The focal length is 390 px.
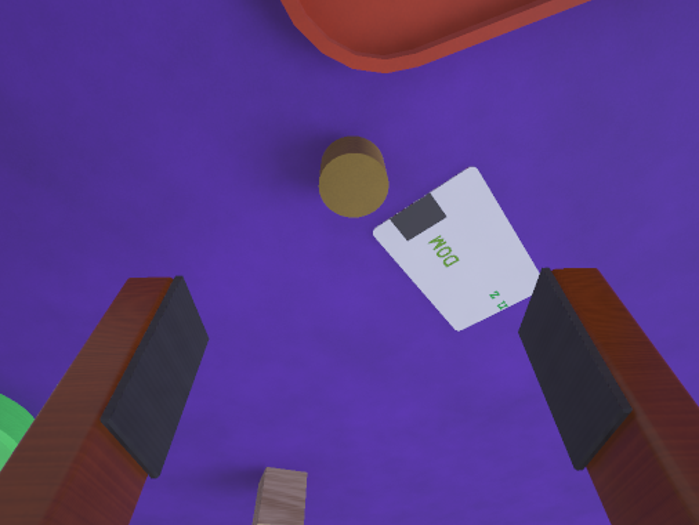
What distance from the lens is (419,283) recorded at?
0.199 metres

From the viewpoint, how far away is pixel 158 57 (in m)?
0.137

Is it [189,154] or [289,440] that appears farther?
[289,440]

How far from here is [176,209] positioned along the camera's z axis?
17.3cm

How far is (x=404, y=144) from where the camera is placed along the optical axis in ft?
0.514

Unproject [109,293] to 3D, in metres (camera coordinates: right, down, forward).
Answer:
(-0.121, 0.016, 0.200)

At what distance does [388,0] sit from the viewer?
12.5 centimetres

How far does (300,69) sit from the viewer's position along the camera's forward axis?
0.459 feet

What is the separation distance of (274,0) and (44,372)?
242 mm

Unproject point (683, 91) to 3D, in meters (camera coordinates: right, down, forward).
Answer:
(0.129, -0.066, 0.146)

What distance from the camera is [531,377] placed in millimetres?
249

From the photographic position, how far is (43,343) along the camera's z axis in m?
0.221

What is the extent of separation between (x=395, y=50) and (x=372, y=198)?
0.170 feet

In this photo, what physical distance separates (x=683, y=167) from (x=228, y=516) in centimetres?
42.2

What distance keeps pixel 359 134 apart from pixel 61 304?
17.6cm

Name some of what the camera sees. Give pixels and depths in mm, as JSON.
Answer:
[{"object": "block", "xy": [279, 506], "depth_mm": 290}, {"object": "cap", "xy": [352, 177], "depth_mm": 145}, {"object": "card", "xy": [460, 250], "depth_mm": 187}]

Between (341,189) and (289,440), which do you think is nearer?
(341,189)

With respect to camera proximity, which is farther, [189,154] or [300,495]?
[300,495]
